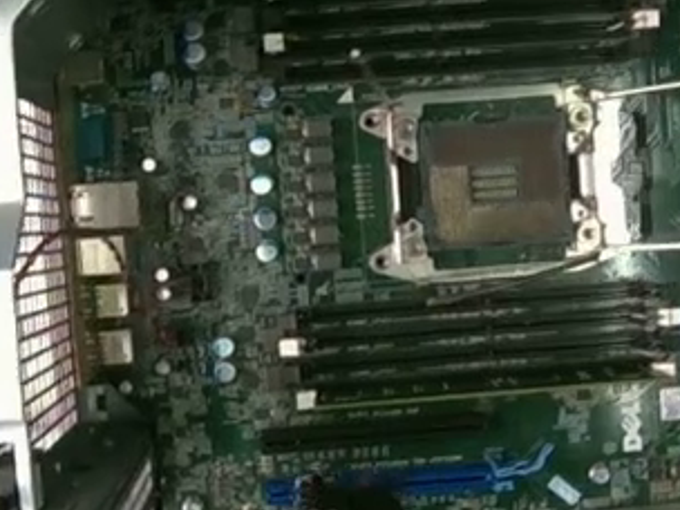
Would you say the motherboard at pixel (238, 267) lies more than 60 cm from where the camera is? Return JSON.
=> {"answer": false}
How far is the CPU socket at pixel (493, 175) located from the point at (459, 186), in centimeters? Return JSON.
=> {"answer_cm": 1.4}
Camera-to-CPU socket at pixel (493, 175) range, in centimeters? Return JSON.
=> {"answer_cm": 35.2}
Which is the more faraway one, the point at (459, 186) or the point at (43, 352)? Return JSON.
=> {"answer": "point at (459, 186)"}
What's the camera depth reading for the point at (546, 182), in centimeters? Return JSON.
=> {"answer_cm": 35.4}
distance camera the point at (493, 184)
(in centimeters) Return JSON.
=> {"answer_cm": 35.2}
